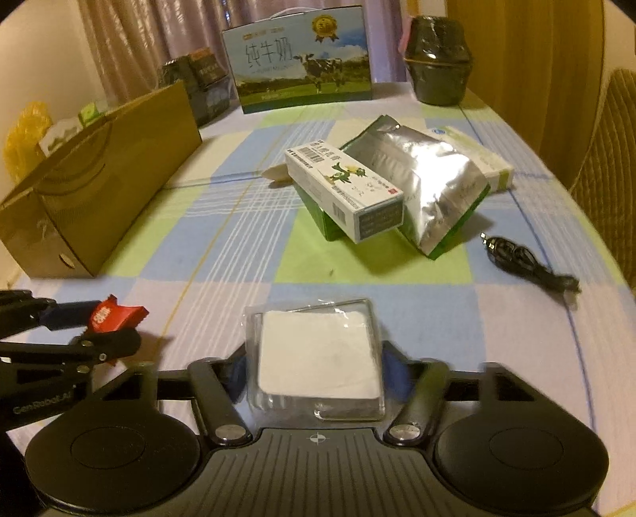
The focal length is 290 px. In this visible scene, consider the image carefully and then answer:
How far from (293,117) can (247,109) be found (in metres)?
0.139

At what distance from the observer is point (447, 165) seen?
0.203 m

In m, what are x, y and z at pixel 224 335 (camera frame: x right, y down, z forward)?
(-0.063, 0.041, 0.193)

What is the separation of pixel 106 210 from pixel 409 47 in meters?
0.533

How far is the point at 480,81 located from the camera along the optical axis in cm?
53.4

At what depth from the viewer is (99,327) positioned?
0.521 ft

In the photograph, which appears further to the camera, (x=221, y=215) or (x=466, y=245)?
(x=221, y=215)

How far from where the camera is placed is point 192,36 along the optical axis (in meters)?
1.081

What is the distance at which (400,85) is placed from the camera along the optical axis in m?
0.565

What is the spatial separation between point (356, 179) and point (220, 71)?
588mm

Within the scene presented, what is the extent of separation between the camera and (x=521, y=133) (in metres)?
0.604

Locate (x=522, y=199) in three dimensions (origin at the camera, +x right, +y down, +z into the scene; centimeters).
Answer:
(21.0, -7.8, 24.6)

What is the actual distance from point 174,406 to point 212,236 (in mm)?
175

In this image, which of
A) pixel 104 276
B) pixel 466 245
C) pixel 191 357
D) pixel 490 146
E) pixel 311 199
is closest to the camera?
pixel 191 357

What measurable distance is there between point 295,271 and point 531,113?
31.42 inches

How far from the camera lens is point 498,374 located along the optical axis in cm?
7.5

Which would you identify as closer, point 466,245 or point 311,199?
point 466,245

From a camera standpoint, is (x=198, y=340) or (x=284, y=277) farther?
(x=284, y=277)

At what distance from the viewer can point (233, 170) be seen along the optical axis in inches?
14.58

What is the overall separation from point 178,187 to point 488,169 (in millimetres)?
385

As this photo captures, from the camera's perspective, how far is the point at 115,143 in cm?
27.5

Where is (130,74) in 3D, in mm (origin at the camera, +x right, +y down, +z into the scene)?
(-1166, -1256, 1258)

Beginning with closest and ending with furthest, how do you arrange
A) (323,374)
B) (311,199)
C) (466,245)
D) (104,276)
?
(323,374) → (466,245) → (311,199) → (104,276)
